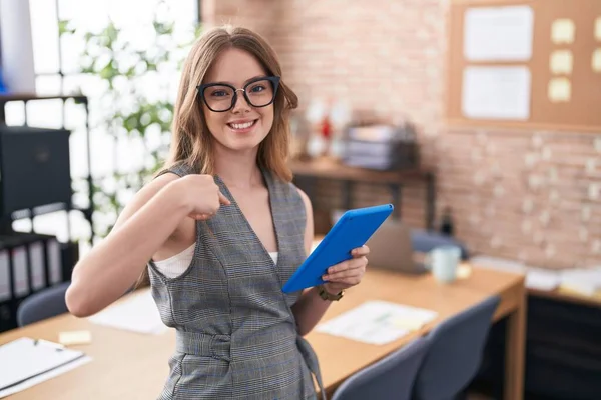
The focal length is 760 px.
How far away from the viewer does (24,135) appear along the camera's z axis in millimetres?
3359

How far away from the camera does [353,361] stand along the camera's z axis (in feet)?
7.67

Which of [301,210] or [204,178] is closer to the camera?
[204,178]

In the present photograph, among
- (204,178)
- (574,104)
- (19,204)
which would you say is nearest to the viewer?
(204,178)

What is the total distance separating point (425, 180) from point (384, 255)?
5.44ft

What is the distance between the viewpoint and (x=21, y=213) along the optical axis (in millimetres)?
3805

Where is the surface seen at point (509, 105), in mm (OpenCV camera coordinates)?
(1276, -578, 4664)

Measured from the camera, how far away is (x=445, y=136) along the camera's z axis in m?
4.98

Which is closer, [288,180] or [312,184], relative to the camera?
[288,180]

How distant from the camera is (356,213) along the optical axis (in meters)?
1.57

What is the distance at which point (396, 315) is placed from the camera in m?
2.78

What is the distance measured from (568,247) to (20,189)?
308cm

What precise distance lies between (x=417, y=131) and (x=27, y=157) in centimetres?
264

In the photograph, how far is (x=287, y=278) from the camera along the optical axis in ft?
5.69

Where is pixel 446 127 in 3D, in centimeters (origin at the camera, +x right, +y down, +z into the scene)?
(95, -47, 496)

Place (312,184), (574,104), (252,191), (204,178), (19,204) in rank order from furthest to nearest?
(312,184) > (574,104) > (19,204) > (252,191) > (204,178)

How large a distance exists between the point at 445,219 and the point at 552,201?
709mm

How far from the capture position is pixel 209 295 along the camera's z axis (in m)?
1.62

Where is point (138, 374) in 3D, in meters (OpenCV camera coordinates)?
(-0.47, 0.50, 2.20)

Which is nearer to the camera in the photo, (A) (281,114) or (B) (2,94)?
(A) (281,114)

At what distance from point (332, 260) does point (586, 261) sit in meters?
3.21

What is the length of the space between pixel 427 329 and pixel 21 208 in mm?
1886

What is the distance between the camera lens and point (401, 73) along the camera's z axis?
5109 mm
